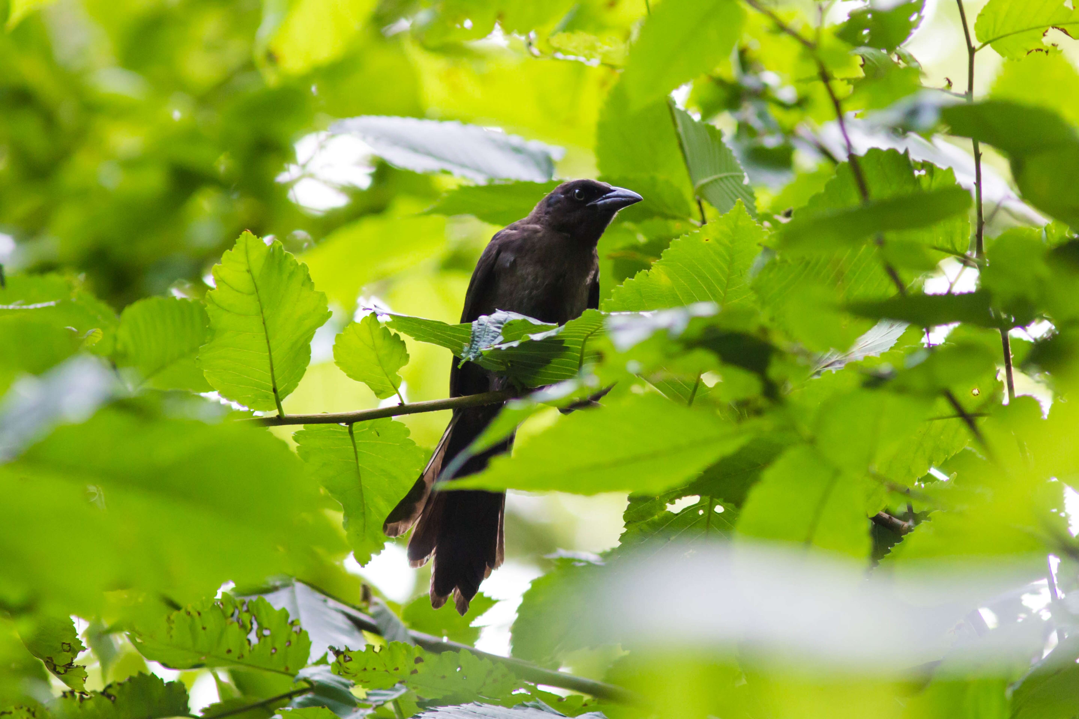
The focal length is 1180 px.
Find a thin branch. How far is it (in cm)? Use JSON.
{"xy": [508, 663], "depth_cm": 78.1}
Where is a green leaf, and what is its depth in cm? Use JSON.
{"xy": [615, 451], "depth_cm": 48.8}
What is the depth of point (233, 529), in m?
0.429
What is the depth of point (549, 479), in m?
0.482
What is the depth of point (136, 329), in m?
0.744
